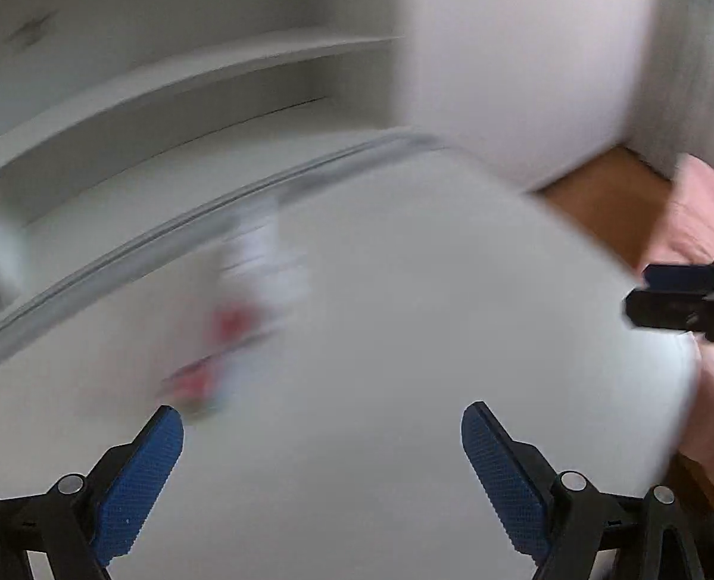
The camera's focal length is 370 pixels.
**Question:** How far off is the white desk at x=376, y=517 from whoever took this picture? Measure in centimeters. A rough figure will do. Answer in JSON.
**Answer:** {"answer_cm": 16}

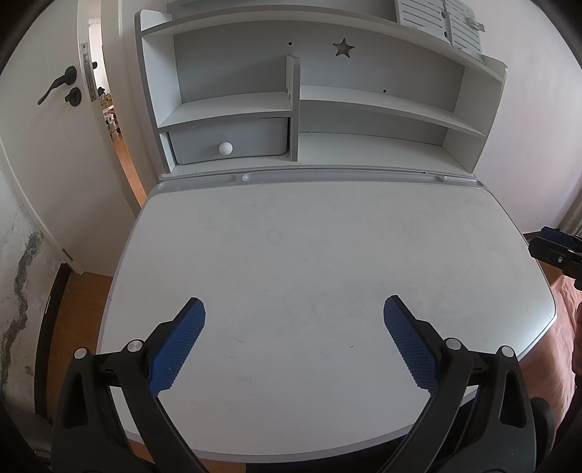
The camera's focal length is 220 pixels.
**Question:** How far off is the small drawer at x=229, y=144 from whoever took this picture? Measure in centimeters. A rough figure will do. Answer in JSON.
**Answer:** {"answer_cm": 37}

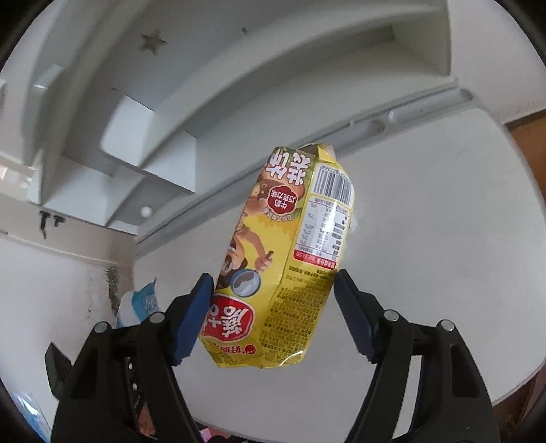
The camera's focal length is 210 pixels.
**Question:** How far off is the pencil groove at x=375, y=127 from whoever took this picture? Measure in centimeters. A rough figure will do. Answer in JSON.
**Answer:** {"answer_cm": 22}

